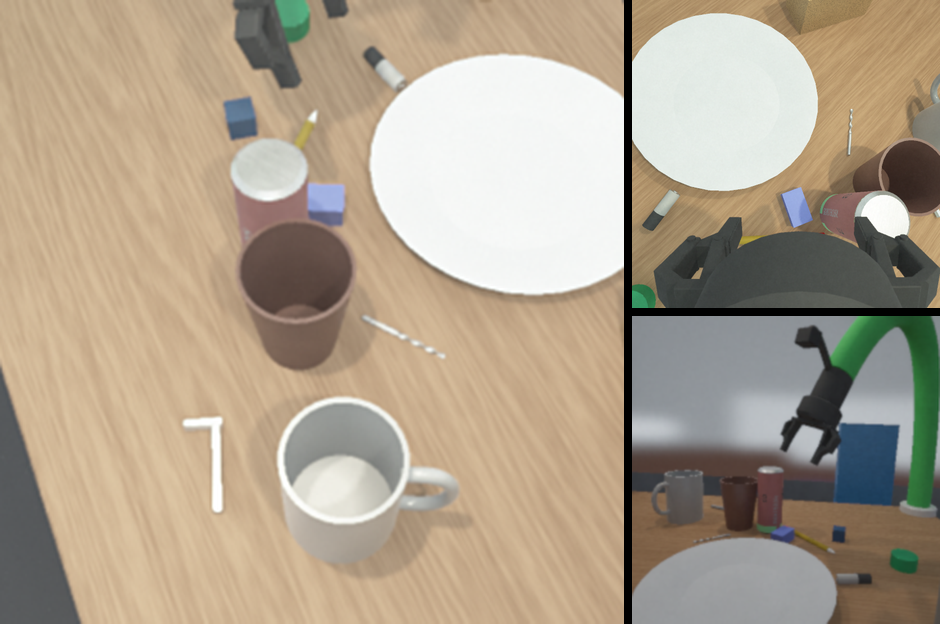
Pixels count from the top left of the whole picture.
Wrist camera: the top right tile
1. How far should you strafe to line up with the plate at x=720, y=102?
0.107 metres to the left
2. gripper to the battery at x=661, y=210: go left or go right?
left
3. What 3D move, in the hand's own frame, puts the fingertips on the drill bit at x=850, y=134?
0.077 metres to the right; 0.027 metres up; 0.208 metres forward
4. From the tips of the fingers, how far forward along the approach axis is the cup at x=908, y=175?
approximately 0.154 metres
